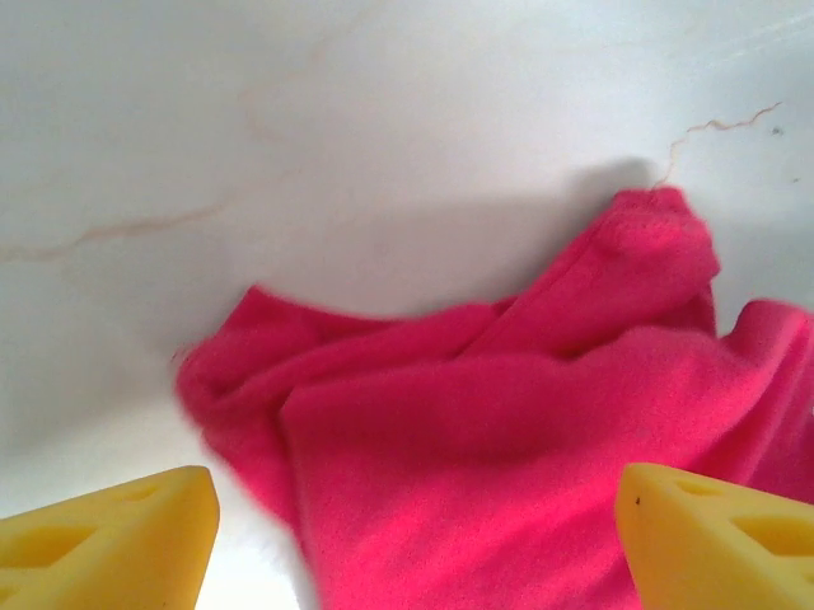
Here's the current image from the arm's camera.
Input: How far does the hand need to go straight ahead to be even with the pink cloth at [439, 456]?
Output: ~1.9 centimeters
